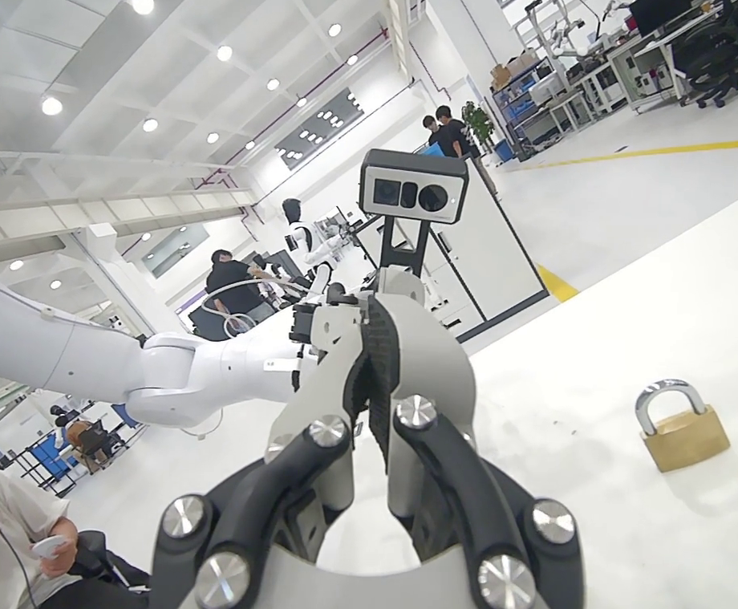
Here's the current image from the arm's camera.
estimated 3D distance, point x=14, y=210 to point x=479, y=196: 5.42 metres
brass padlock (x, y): x=683, y=438
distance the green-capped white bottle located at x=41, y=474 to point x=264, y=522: no green-capped white bottle in view
